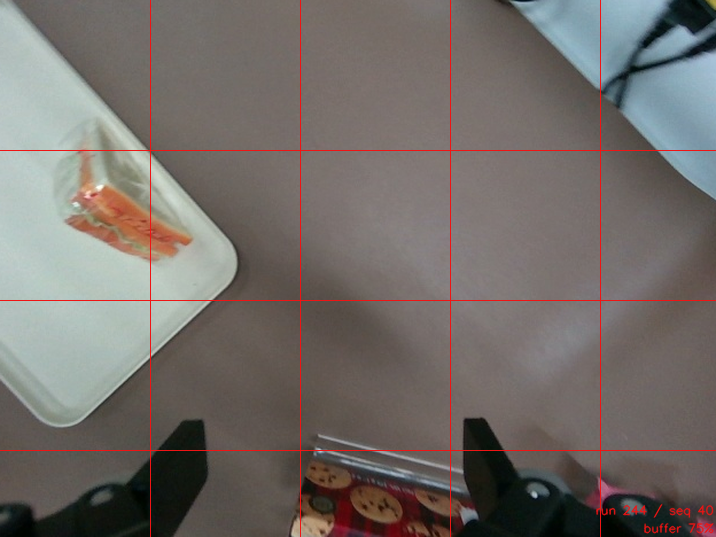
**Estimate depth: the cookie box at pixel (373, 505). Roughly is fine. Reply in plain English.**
38 centimeters from the camera.

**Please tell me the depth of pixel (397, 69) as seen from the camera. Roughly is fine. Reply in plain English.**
That's 44 centimeters.

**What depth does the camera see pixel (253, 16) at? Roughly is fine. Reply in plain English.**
It's roughly 44 centimeters from the lens.

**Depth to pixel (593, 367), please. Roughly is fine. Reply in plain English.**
It's roughly 45 centimeters from the lens.

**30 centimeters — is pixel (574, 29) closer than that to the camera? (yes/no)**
no

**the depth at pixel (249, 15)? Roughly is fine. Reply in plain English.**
Estimated at 44 centimeters.

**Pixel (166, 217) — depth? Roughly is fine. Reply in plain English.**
Pixel (166, 217) sits about 42 centimeters away.

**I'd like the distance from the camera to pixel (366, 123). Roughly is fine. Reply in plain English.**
It's about 44 centimeters away.

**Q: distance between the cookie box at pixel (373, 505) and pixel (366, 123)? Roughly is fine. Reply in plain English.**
roughly 36 centimeters

